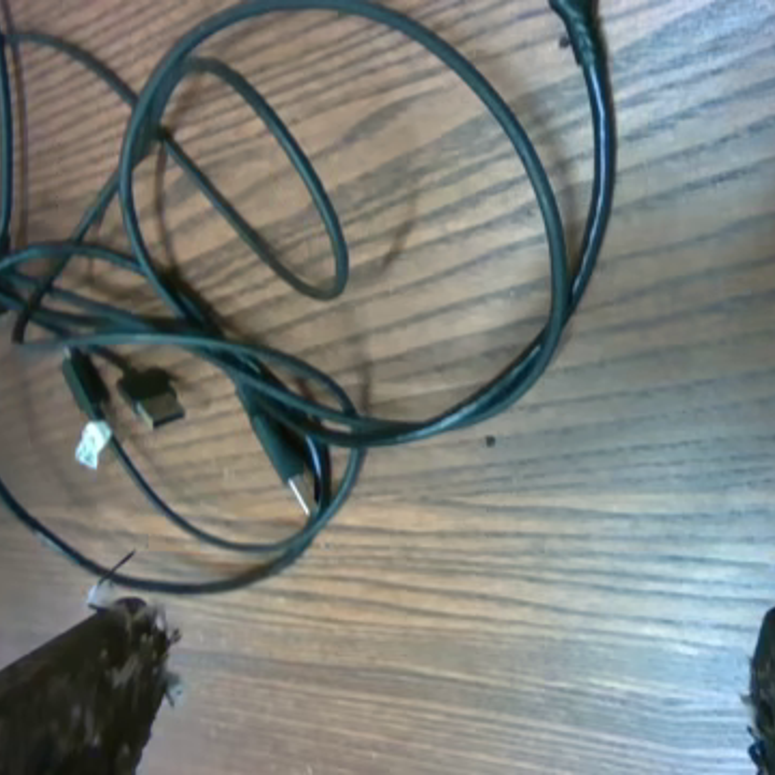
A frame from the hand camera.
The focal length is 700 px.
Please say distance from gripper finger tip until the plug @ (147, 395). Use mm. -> 203
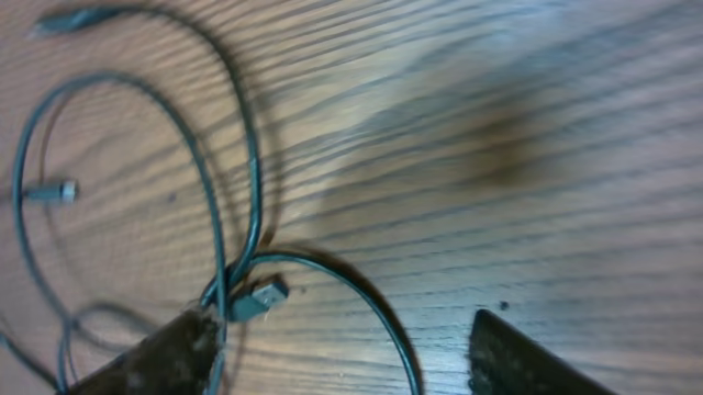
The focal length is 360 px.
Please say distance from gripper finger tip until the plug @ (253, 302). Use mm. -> 98
